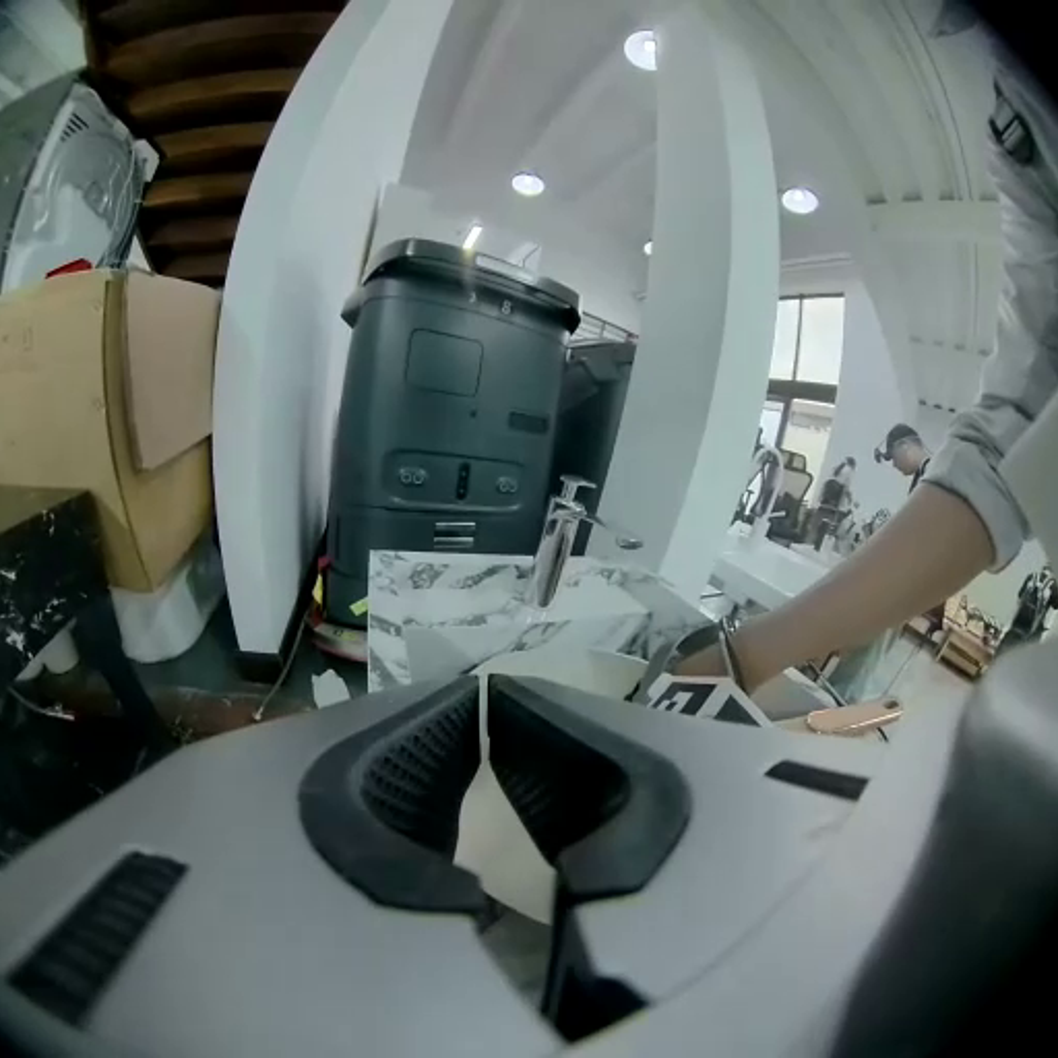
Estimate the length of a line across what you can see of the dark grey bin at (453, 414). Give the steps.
Real span ≈ 54.4 cm
Edge pixels: (338, 429), (555, 447)
Span in the image = √((555 - 338)² + (447 - 429)²) = 218 px
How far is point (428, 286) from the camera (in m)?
0.570
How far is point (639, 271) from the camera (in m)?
4.030
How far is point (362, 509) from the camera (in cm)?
70.0
